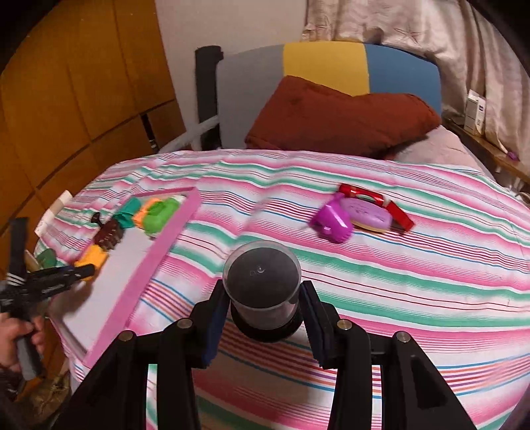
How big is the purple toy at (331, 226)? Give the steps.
True span ≈ 3.8 cm
Opposite edges: (322, 235), (346, 212)
Apparent span = √((346 - 322)² + (235 - 212)²) = 33 px
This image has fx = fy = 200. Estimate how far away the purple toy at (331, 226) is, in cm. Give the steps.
Depth = focal length · true span / apparent span = 200 · 3.8 / 33 = 23.0 cm
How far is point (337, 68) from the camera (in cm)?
61.5
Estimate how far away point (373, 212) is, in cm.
22.2
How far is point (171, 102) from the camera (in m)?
1.135
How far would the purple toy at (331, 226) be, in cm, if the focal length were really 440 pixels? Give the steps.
Depth = focal length · true span / apparent span = 440 · 3.8 / 33 = 50.7 cm
